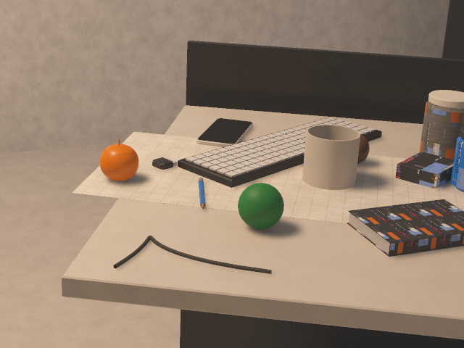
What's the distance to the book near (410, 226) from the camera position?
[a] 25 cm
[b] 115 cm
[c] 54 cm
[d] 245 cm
[b]

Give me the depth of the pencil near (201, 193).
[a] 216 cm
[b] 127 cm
[b]

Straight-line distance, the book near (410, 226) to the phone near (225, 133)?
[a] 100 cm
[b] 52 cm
[b]

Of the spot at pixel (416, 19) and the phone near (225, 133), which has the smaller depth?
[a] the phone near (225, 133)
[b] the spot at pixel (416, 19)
[a]

